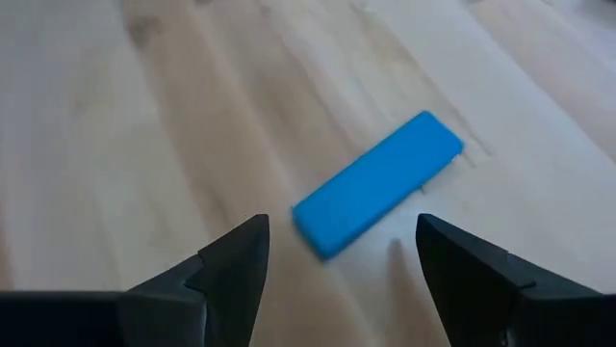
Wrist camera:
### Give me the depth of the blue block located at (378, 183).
5.0 inches

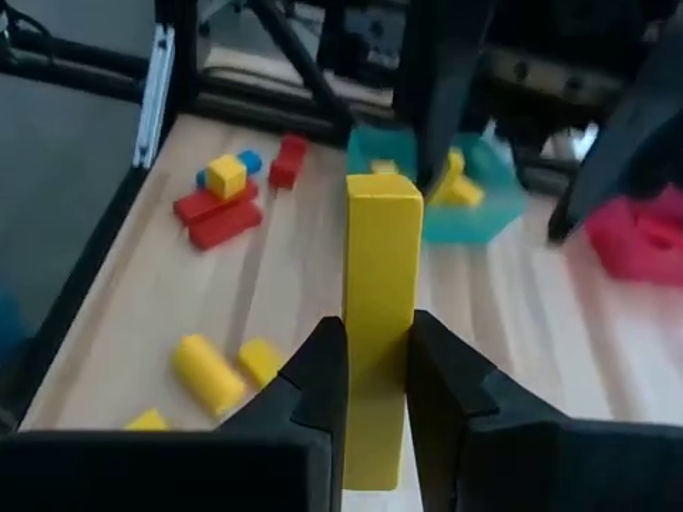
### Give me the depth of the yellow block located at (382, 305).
3.8 inches

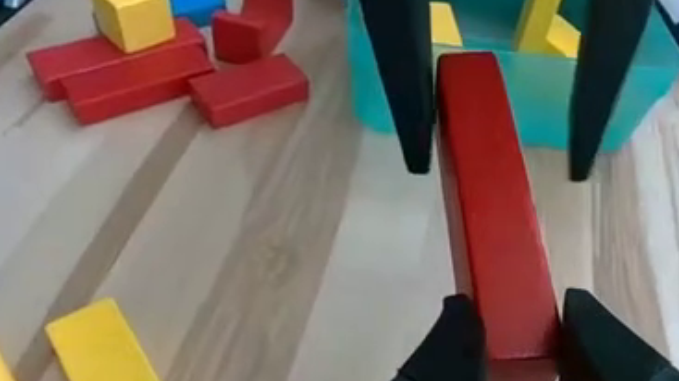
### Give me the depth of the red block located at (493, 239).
4.3 inches

